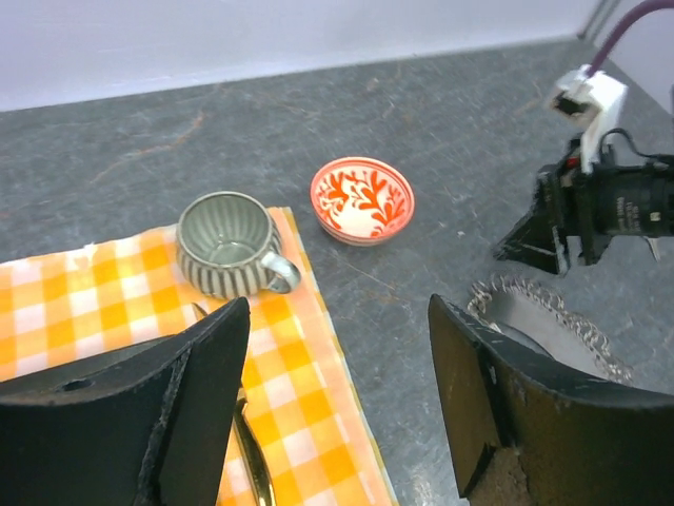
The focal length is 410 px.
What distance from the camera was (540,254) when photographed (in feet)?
1.26

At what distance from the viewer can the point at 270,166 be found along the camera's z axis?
0.54 meters

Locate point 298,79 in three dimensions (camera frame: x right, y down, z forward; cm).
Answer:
(-6.9, -26.9, 63.6)

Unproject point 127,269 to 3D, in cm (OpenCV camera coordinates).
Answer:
(-22.6, 1.6, 43.1)

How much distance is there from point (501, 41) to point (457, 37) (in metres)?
0.10

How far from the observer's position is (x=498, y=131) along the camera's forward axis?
2.052 feet

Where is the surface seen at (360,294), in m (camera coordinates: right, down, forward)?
(0.019, 0.044, 0.452)

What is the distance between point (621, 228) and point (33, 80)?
2.293ft

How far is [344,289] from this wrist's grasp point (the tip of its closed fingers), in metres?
0.30

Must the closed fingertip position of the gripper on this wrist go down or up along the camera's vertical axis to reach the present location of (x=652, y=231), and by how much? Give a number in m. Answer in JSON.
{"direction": "up", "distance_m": 0.036}

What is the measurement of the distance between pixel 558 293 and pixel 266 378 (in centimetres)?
34.6

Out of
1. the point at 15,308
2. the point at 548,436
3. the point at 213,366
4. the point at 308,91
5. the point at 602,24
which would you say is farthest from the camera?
the point at 602,24

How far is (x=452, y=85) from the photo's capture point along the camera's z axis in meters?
0.67

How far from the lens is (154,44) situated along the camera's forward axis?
55.9 centimetres

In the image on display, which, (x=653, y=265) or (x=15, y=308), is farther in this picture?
(x=653, y=265)

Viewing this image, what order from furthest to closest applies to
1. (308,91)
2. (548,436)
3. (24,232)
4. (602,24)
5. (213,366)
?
(602,24) > (308,91) > (24,232) > (213,366) > (548,436)

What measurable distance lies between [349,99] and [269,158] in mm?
172

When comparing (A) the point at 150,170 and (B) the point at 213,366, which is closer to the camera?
(B) the point at 213,366

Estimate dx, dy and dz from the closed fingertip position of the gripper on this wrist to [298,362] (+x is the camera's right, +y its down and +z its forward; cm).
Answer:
(-4.1, 8.5, 24.9)

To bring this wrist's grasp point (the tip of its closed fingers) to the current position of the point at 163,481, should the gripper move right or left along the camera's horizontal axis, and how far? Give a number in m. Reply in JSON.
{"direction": "left", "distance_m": 0.033}

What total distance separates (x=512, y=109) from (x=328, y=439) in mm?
569

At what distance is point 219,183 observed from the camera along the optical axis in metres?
0.51

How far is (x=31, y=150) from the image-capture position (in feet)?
1.66

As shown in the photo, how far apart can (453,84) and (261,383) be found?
1.824 feet

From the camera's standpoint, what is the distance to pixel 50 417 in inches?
1.94

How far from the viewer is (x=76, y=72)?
55.0cm

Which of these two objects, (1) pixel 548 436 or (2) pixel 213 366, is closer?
(1) pixel 548 436
